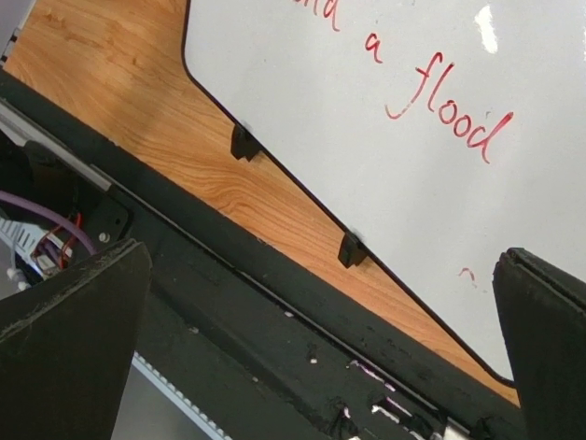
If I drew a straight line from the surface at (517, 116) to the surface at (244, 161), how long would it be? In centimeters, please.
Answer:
About 29.5 cm
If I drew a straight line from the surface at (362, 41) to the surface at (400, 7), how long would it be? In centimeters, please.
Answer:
About 4.0 cm
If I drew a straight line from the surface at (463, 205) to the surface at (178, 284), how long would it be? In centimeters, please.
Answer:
About 30.5 cm
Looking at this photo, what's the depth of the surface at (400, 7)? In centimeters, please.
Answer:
About 36.2 cm
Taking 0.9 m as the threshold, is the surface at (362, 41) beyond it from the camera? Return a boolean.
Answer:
False
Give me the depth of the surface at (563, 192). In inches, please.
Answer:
About 12.6 in
